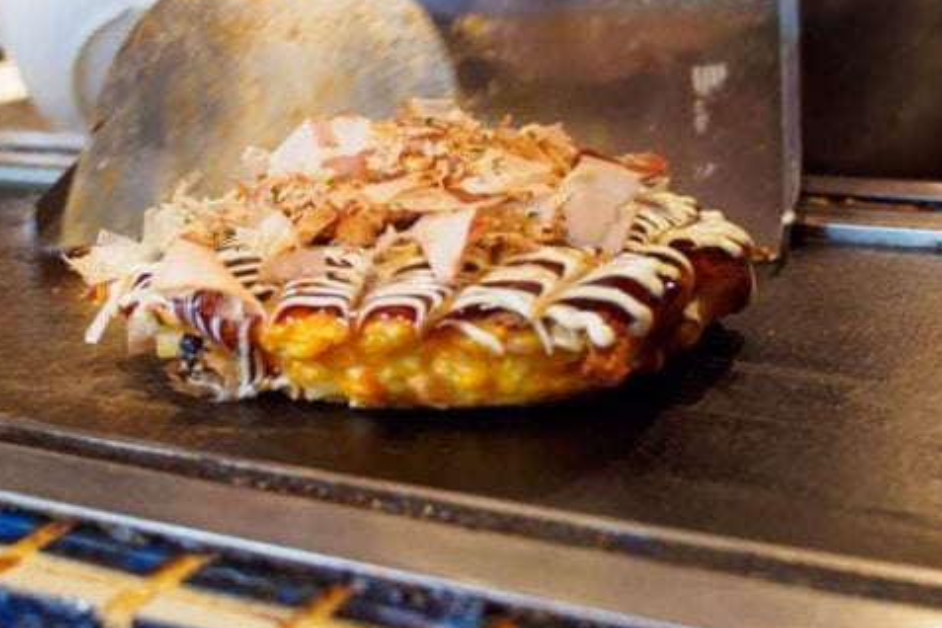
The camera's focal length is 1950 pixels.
- Report the longest visible dimension of the okonomiyaki pancake at (419, 267).
a. 19.9 cm b. 4.7 cm c. 2.2 cm d. 9.6 cm
- a
- Estimate the camera's range to the metal spatula at (249, 18).
a. 41.0 cm b. 248.2 cm c. 74.7 cm d. 136.1 cm
- c
- How far does the camera sit from the okonomiyaki pancake at (419, 267)?
a. 36.0 cm b. 96.0 cm c. 58.8 cm d. 156.7 cm
- c
